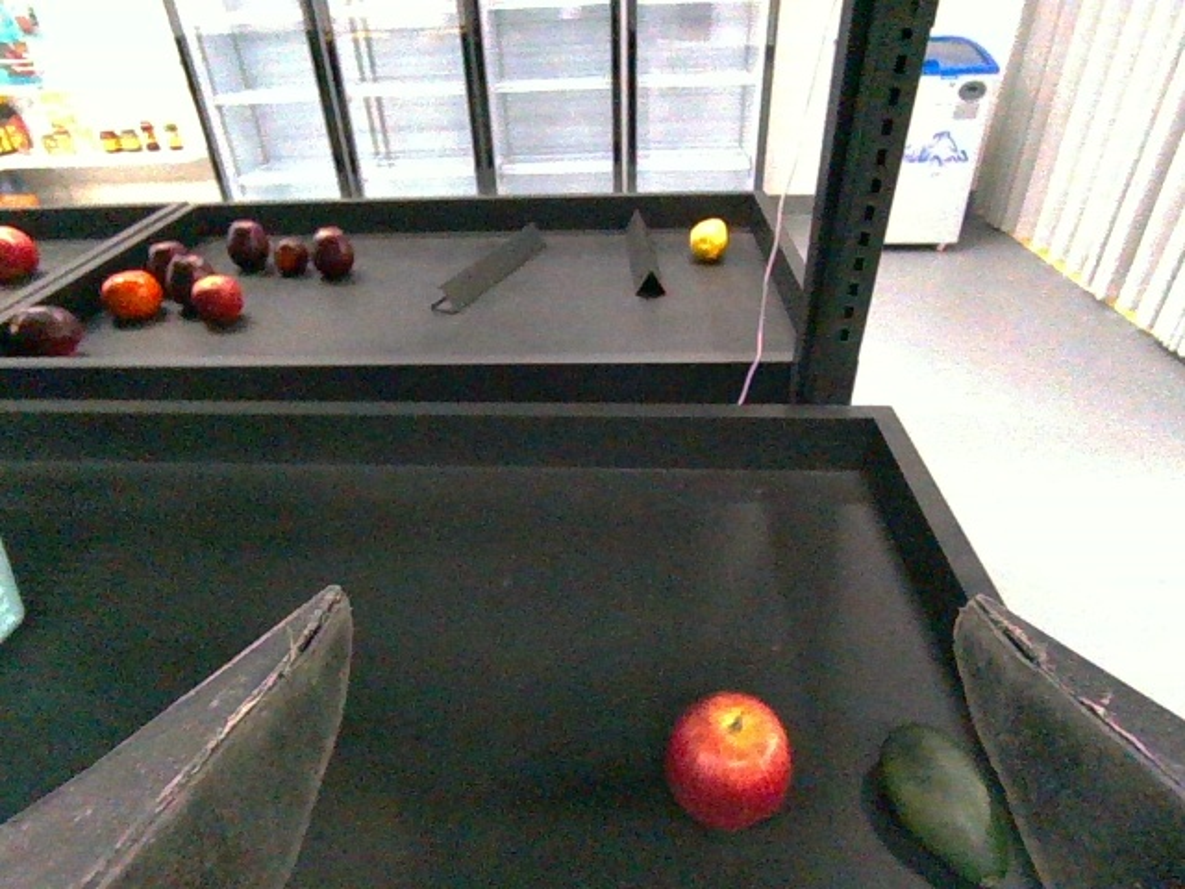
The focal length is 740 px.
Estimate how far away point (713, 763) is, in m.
0.463
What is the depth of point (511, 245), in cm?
138.5
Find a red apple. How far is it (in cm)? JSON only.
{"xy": [726, 760], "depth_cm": 46.0}
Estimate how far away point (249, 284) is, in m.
1.335
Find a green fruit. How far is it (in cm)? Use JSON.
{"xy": [943, 802], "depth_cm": 45.0}
